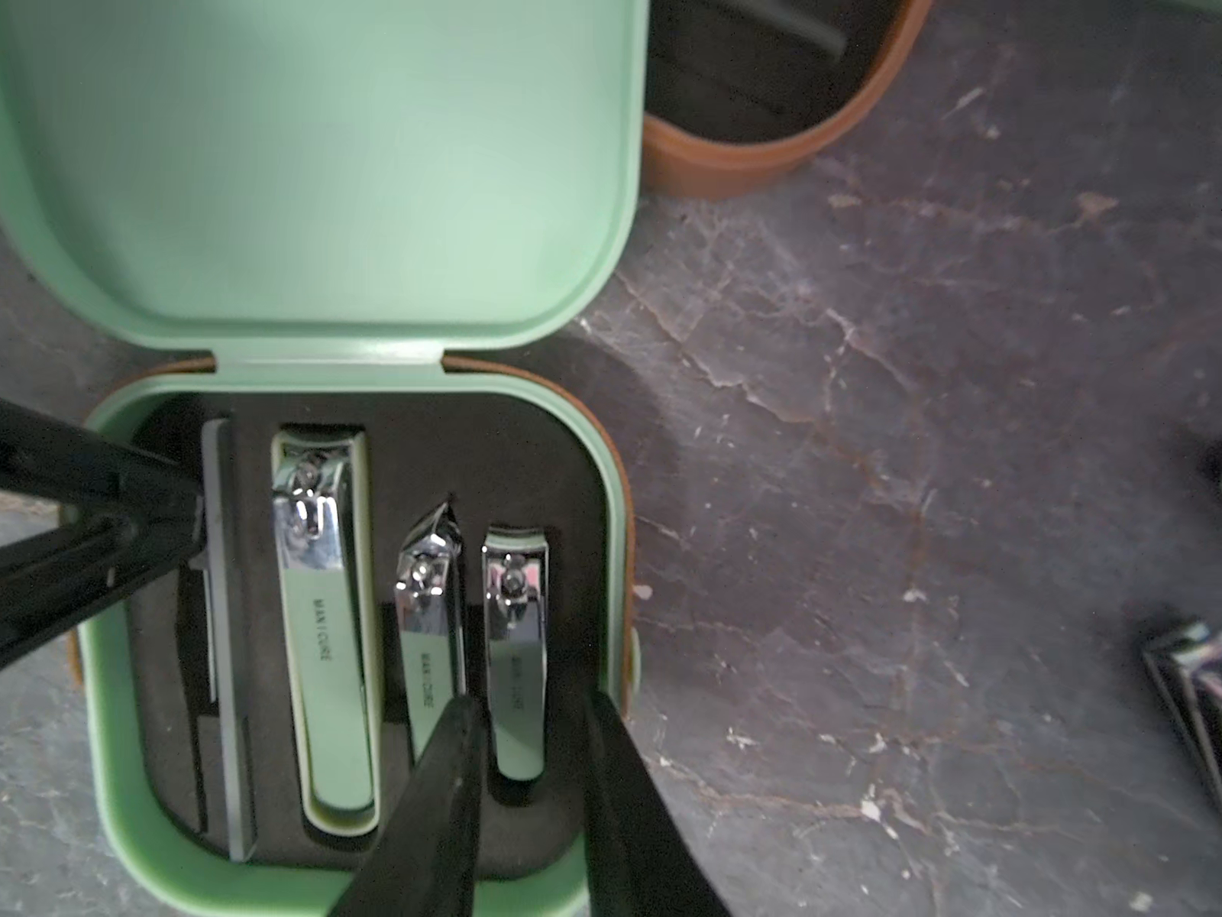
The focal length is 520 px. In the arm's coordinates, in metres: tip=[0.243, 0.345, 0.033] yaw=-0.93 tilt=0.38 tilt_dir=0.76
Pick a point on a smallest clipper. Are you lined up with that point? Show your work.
Smallest clipper: pixel (512, 604)
Going straight down, the gripper lands at: (540, 705)
Offset right in the image ~ -0.006 m
Offset up in the image ~ 0.021 m
Image right, in the arm's axes = (cos(yaw), sin(yaw)) = (cos(-0.93), sin(-0.93)) = (0.598, -0.802)
Image up, in the arm's axes = (-sin(yaw), cos(yaw)) = (0.802, 0.598)
Move = offset right * image right + offset up * image up = -0.006 * (0.598, -0.802) + 0.021 * (0.802, 0.598) = (0.013, 0.017) m
New position = tip + move = (0.243, 0.345) + (0.013, 0.017) = (0.256, 0.362) m
Length of the move = sqrt(0.013**2 + 0.017**2) = 0.021 m
Lined up (within 0.02 m)? 0.021 >= 0.02, so no
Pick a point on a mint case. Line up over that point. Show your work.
Mint case: pixel (103, 714)
Going straight down, the gripper lands at: (540, 705)
Offset right in the image ~ -0.094 m
Offset up in the image ~ -0.005 m
Image right, in the arm's axes = (cos(yaw), sin(yaw)) = (cos(-0.93), sin(-0.93)) = (0.598, -0.802)
Image up, in the arm's axes = (-sin(yaw), cos(yaw)) = (0.802, 0.598)
Move = offset right * image right + offset up * image up = -0.094 * (0.598, -0.802) + (-0.005) * (0.802, 0.598) = (-0.060, 0.072) m
New position = tip + move = (0.243, 0.345) + (-0.060, 0.072) = (0.183, 0.417) m
Length of the move = sqrt((-0.060)**2 + 0.072**2) = 0.094 m
Lined up already (within 0.02 m)? 0.094 >= 0.02, so no
